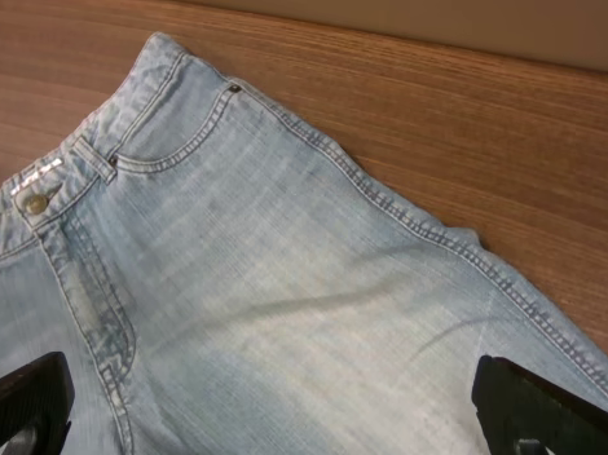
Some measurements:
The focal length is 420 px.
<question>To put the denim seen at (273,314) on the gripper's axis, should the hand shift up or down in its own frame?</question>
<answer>Down.</answer>
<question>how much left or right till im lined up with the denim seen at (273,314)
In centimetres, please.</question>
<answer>0.7 cm to the left.</answer>
